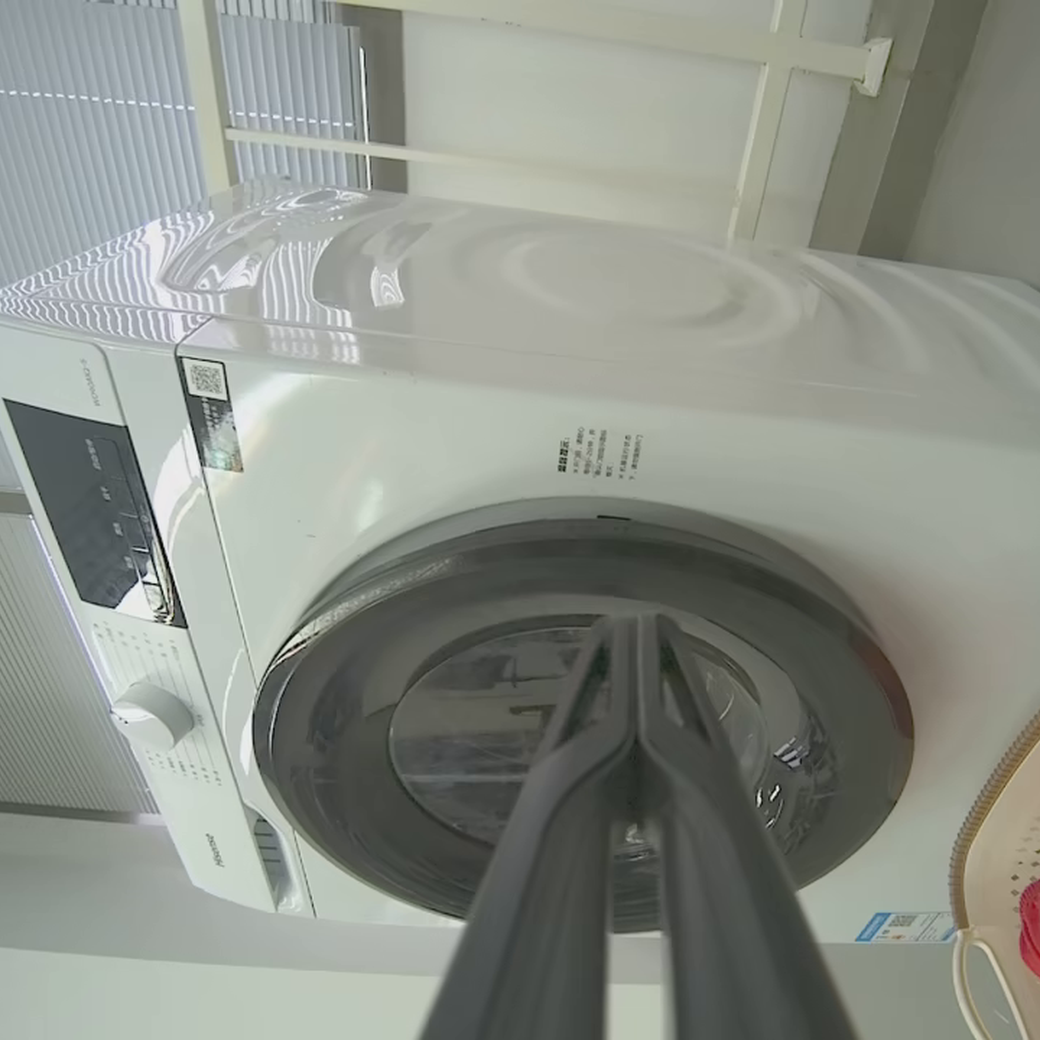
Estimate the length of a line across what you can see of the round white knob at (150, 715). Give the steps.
Real size ≈ 5.2 cm
Edges: (126, 691), (177, 742)
Size in the image = sqrt((177 - 126)^2 + (742 - 691)^2) = 72 px
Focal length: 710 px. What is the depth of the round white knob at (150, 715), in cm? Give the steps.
Depth = focal length * real size / size in the image = 710 * 5.2 / 72 = 51.3 cm
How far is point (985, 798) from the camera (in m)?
0.56
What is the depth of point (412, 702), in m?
0.49
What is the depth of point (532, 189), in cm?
120.7
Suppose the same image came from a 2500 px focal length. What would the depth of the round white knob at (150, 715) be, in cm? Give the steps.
Depth = focal length * real size / size in the image = 2500 * 5.2 / 72 = 180.6 cm
